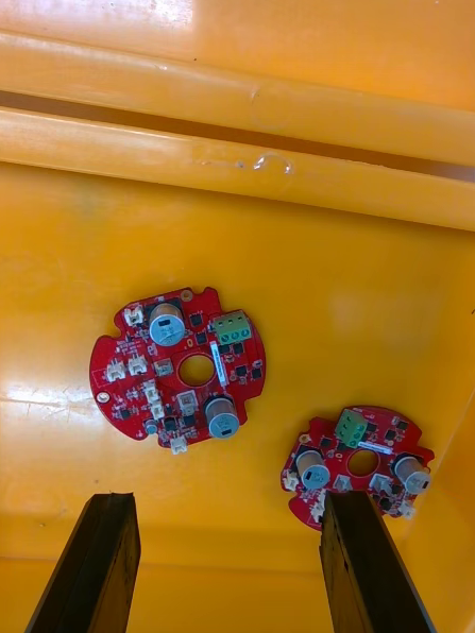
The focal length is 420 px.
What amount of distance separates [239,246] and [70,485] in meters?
0.184

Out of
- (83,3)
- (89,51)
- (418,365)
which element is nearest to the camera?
(89,51)

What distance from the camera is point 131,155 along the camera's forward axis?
12.3 centimetres

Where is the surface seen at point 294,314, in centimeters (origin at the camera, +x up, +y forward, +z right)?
(0.1, 21.9, 3.0)

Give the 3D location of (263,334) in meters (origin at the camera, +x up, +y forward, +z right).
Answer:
(-0.009, 0.222, 0.013)

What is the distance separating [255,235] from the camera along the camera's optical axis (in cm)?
20.0

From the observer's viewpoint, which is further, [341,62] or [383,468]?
[383,468]

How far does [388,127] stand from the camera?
4.83 inches

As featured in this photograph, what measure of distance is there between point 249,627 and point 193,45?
336mm

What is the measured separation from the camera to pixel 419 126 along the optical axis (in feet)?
0.404

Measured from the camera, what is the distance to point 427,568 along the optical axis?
0.274 m

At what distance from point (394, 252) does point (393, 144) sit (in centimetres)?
9.0

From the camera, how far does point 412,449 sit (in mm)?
257

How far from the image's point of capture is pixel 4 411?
0.235 meters

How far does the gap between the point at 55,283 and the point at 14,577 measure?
21.5 centimetres

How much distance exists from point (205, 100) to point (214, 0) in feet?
0.247

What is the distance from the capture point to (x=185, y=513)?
0.275 meters

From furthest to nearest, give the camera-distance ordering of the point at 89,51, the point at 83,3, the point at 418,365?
1. the point at 418,365
2. the point at 83,3
3. the point at 89,51

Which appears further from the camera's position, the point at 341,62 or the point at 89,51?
the point at 341,62

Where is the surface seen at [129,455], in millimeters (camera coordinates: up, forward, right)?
(-83, 252, -65)

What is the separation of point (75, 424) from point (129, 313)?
87 mm

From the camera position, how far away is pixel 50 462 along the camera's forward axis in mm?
251

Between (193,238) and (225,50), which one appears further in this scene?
(193,238)
